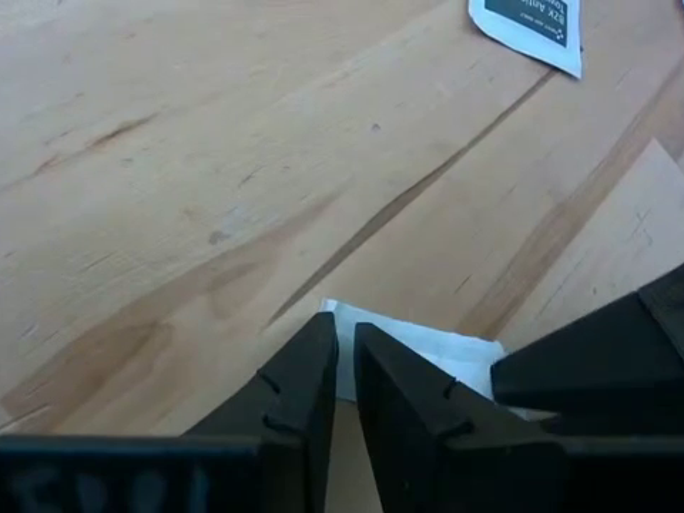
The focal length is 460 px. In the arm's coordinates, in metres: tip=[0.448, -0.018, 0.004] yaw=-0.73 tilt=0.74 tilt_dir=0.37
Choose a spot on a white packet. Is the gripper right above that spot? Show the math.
White packet: at (535, 26)
Going straight down, the gripper lands at: (336, 340)
Gap right in the picture ≈ 0.079 m
Gap up in the picture ≈ 0.114 m
Picture right, in the arm's axes = (cos(yaw), sin(yaw)) = (cos(-0.73), sin(-0.73)) = (0.745, -0.667)
Picture up, in the arm's axes = (-sin(yaw), cos(yaw)) = (0.667, 0.745)
Move = gap right · picture right + gap up · picture up = 0.079 · (0.745, -0.667) + 0.114 · (0.667, 0.745) = (0.135, 0.032) m
Goal = tip + move = (0.448, -0.018) + (0.135, 0.032) = (0.583, 0.014) m
Distance to move = √(0.135² + 0.032²) = 0.139 m
Lined up (within 0.02 m)? 0.139 ≥ 0.02, so no
